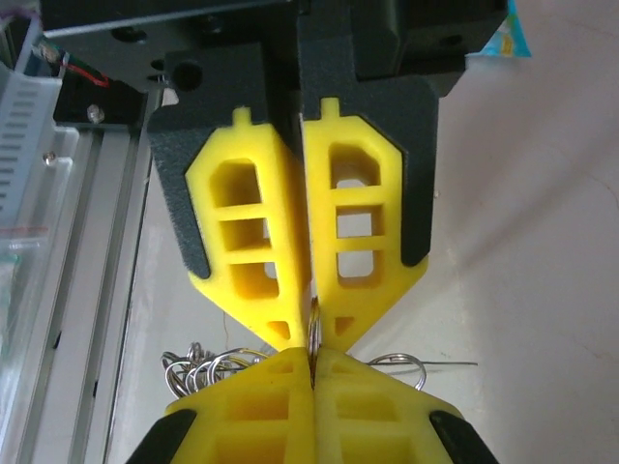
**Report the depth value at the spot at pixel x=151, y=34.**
about 76 millimeters

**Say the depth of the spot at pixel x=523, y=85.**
about 385 millimeters

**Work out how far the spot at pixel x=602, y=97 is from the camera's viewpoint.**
about 390 millimeters

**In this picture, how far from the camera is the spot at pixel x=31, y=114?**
about 318 millimeters

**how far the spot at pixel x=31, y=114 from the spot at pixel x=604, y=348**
about 500 millimeters

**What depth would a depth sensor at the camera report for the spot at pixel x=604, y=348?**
about 288 millimeters

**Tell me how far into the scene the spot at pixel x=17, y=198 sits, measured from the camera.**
about 290 millimeters

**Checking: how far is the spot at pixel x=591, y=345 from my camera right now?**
about 288 millimeters

